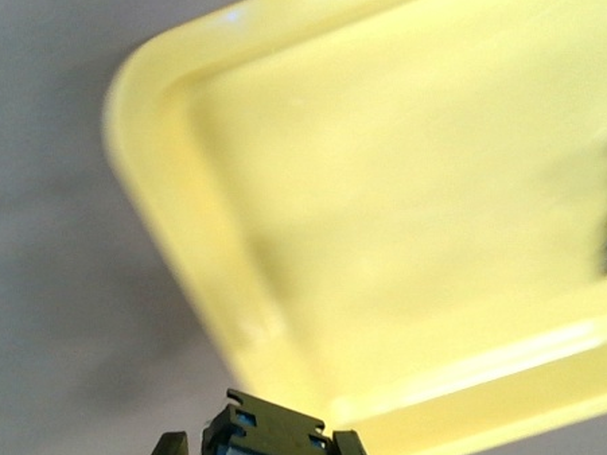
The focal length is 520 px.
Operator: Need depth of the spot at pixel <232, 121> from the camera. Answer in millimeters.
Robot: About 216 millimeters.
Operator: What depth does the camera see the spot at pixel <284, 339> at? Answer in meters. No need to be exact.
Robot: Estimated at 0.27 meters.
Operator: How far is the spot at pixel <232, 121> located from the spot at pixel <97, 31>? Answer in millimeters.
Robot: The distance is about 59 millimeters.
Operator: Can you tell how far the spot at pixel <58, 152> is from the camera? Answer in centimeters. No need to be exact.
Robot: I'd say 21 centimeters.
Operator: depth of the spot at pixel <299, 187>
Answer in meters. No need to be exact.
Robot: Maybe 0.23 meters.
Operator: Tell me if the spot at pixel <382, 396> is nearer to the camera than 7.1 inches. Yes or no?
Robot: No.
